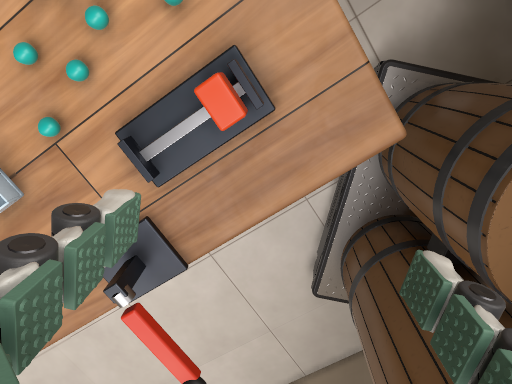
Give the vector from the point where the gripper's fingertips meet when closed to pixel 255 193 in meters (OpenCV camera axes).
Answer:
(-0.009, -0.020, 0.333)

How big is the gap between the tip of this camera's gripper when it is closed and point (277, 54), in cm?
33.1

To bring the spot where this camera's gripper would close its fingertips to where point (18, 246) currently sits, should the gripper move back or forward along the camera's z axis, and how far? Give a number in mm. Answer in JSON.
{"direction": "back", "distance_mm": 56}

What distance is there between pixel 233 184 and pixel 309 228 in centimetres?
91.9

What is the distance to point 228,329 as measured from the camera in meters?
1.536

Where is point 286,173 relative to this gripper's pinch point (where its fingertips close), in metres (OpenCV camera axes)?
(0.033, -0.047, 0.321)

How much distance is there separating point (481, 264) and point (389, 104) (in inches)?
12.98

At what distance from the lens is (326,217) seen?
4.373 feet

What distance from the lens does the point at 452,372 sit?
109 mm

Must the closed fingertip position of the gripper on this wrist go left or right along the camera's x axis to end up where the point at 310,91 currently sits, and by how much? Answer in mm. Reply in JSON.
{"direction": "right", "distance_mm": 60}

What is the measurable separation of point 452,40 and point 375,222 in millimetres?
631

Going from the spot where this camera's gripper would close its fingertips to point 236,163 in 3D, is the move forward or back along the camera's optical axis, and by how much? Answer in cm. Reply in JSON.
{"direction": "forward", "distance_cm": 32.0}

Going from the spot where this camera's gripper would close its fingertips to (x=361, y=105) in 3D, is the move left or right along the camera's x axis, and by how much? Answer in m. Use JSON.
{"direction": "right", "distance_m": 0.125}

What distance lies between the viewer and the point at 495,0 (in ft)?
3.490

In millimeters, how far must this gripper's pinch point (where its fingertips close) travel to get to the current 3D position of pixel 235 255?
1284

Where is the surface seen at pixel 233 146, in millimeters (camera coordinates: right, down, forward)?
(-30, -60, 460)

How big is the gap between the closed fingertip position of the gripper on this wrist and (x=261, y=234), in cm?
123.1

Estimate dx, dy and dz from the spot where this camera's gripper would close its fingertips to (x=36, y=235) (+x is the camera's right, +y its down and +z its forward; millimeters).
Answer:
(-70, -10, -49)

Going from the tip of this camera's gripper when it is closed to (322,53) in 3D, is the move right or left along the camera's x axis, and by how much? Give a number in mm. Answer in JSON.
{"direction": "right", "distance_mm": 72}

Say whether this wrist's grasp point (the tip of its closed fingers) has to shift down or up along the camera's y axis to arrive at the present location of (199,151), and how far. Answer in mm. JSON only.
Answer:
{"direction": "up", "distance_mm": 74}
